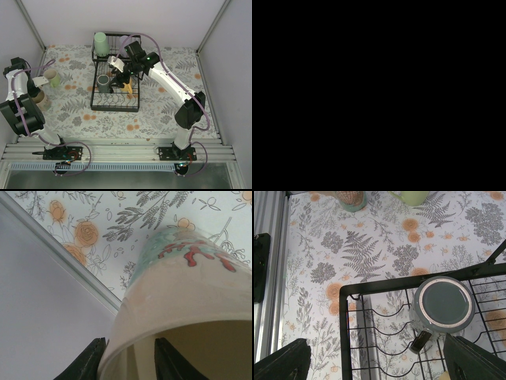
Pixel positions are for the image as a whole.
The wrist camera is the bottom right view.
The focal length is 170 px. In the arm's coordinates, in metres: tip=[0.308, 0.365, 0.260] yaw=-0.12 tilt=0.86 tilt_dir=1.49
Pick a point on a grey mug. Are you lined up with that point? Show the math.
Grey mug: at (441, 303)
Going straight down, the gripper lands at: (387, 358)
Error right in the image ≈ 0.078 m
Error up in the image ≈ 0.068 m
Image right, in the arm's axes = (cos(yaw), sin(yaw)) = (cos(-0.12), sin(-0.12)) = (0.993, -0.120)
Image up, in the arm's axes = (-sin(yaw), cos(yaw)) = (0.120, 0.993)
Move = error right × image right + error up × image up = 0.078 × (0.993, -0.120) + 0.068 × (0.120, 0.993) = (0.086, 0.058) m
New position = tip + move = (0.308, 0.365) + (0.086, 0.058) = (0.394, 0.423) m
Length of the move = √(0.086² + 0.058²) = 0.104 m
Lined up (within 0.02 m)? 0.104 ≥ 0.02, so no
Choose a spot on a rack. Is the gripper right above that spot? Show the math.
Rack: at (343, 328)
Going straight down, the gripper lands at: (387, 358)
Error right in the image ≈ -0.075 m
Error up in the image ≈ 0.045 m
Image right, in the arm's axes = (cos(yaw), sin(yaw)) = (cos(-0.12), sin(-0.12)) = (0.993, -0.120)
Image up, in the arm's axes = (-sin(yaw), cos(yaw)) = (0.120, 0.993)
Move = error right × image right + error up × image up = -0.075 × (0.993, -0.120) + 0.045 × (0.120, 0.993) = (-0.069, 0.054) m
New position = tip + move = (0.308, 0.365) + (-0.069, 0.054) = (0.239, 0.419) m
Length of the move = √((-0.069)² + 0.054²) = 0.088 m
Lined up (within 0.02 m)? 0.088 ≥ 0.02, so no
